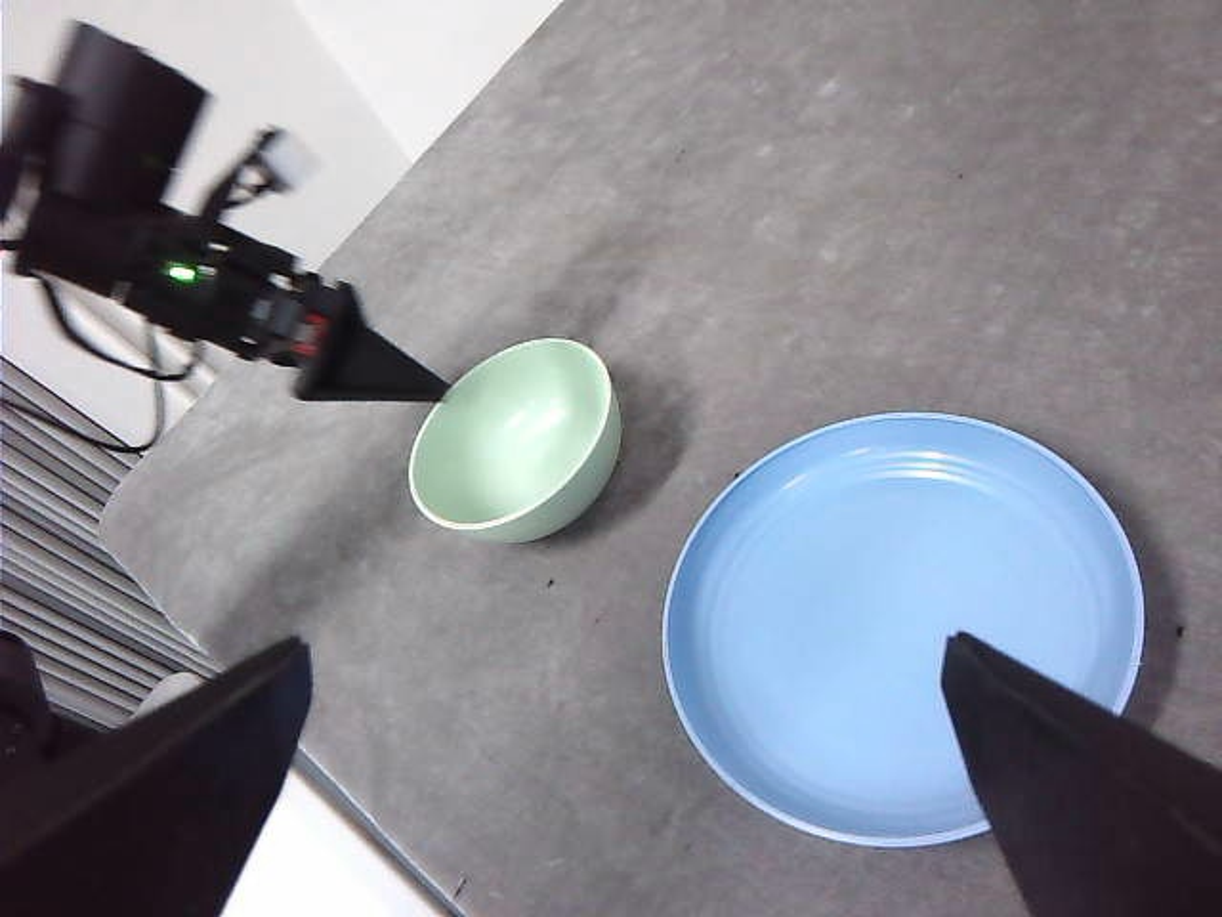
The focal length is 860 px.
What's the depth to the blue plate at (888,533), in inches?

16.0 in.

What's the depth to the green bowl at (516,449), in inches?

21.7 in.

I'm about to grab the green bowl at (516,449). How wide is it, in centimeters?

Best guess: 13.0 cm.

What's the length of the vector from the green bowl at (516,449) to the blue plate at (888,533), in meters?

Looks like 0.246 m.

